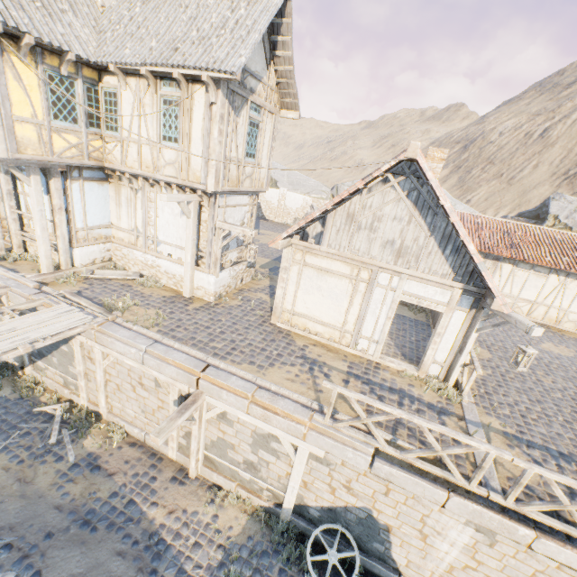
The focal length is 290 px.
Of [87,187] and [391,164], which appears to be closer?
[391,164]

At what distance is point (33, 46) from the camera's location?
7.65m

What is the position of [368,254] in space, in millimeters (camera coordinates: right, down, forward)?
(2262, -959, 8180)

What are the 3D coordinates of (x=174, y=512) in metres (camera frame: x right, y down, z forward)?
(-2.87, 5.63, 7.25)

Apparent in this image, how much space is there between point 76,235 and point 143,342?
5951 millimetres

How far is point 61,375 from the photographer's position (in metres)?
9.66

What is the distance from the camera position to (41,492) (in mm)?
7145

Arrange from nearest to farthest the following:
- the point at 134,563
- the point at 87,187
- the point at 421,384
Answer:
the point at 134,563, the point at 421,384, the point at 87,187

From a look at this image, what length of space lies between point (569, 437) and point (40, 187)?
16.8 metres

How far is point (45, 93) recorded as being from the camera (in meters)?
8.13

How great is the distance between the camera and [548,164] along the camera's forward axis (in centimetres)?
4350

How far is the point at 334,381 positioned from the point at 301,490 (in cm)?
269

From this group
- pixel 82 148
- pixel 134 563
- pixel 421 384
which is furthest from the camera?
pixel 82 148

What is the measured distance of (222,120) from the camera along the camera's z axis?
8.50 m

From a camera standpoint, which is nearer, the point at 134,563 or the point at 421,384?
the point at 134,563

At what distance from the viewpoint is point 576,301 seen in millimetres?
14242

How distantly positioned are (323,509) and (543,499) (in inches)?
179

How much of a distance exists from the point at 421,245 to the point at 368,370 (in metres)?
3.89

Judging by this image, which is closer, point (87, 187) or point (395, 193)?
point (395, 193)

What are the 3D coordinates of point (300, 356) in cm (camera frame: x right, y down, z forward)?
(37, 205, 867)

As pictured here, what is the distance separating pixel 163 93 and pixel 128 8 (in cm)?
384

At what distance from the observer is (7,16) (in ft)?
22.3

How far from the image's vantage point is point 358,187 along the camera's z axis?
22.8 ft
